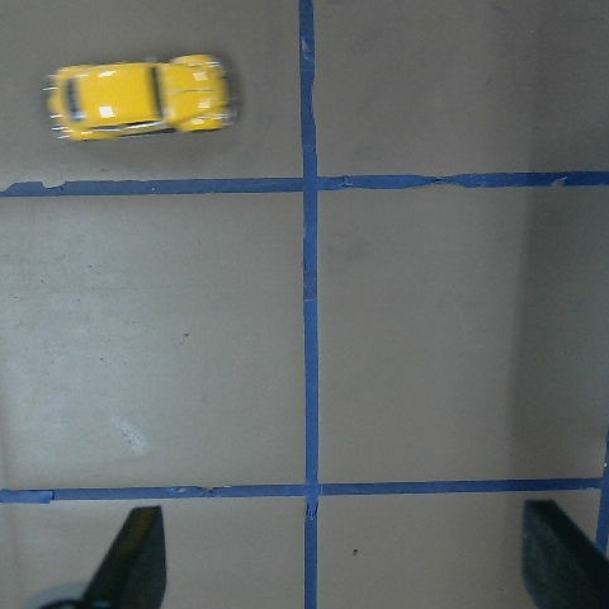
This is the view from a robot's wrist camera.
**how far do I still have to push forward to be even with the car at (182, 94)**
approx. 24.9cm

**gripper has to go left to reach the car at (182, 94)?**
yes

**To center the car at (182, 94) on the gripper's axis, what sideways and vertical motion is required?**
left 8.8cm, up 17.0cm

